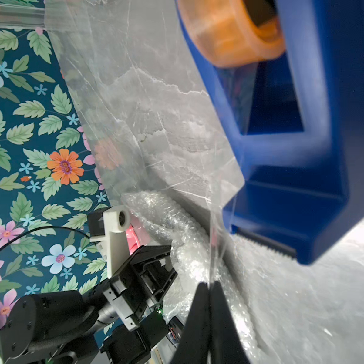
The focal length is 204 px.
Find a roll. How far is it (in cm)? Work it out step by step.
Position in the image: (234, 34)
Edges: (188, 33), (283, 33)
Span in the image = 283 − 188 = 95 px
True span ≈ 3.1 cm
Depth = focal length × true span / span in the image = 204 × 3.1 / 95 = 6.7 cm
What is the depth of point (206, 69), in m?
0.08
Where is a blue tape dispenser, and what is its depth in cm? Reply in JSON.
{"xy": [345, 151], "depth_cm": 7.2}
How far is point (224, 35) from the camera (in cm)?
6.4
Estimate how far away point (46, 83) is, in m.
0.61
